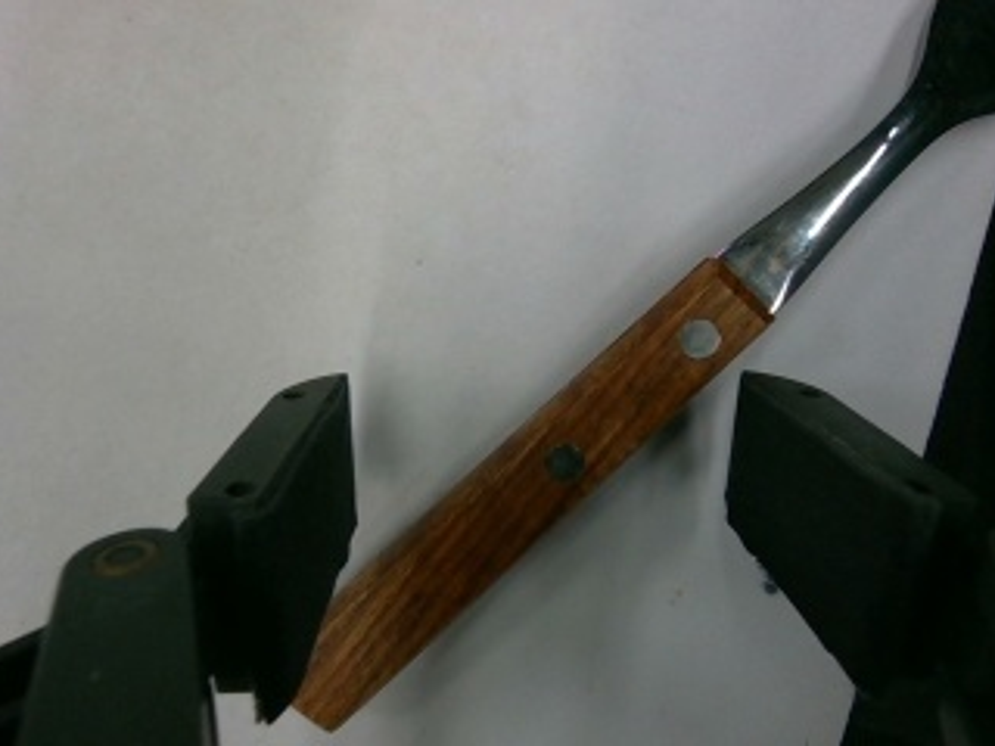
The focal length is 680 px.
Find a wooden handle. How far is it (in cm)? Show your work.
Location: (458, 551)
Opposite edges: (297, 698), (738, 286)
Size in pixels = sqrt((738 - 297)^2 + (698 - 286)^2) = 604 px
Real size: about 9.0 cm
Depth = focal length * real size / size in pixels = 680 * 9.0 / 604 = 10.1 cm
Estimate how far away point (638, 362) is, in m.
0.10
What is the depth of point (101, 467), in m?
0.11
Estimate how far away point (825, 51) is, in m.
0.10
